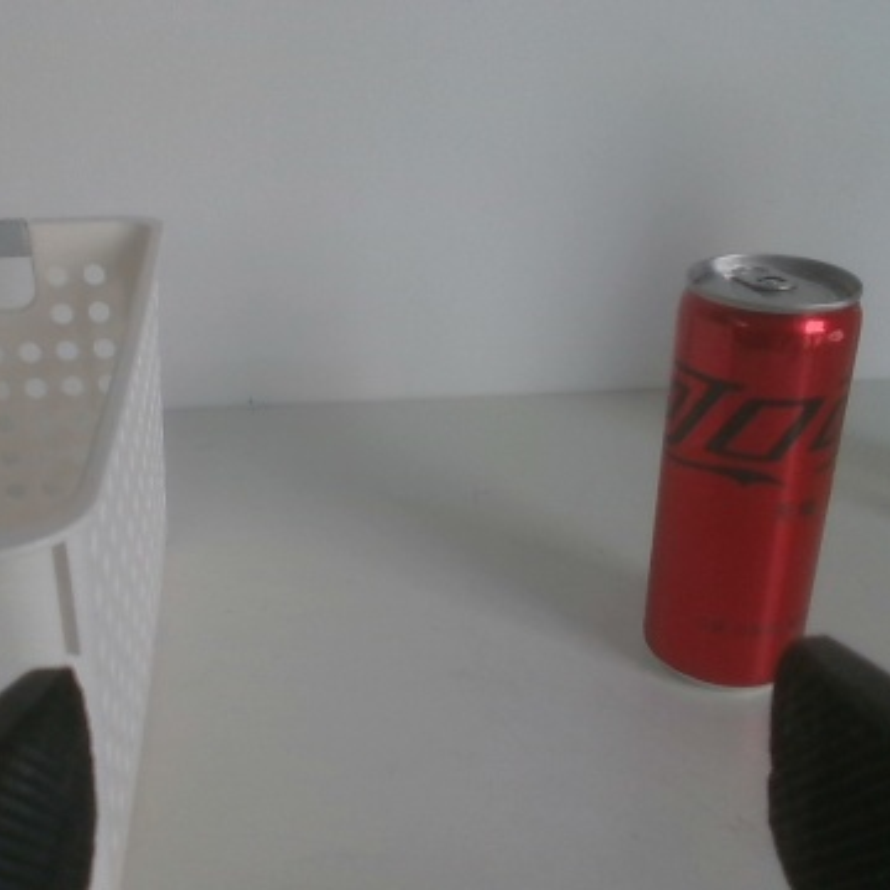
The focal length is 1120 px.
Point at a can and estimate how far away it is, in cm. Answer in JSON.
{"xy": [770, 307], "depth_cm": 33.0}
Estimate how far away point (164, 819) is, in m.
0.360
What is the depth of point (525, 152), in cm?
59.9
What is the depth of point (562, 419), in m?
0.636
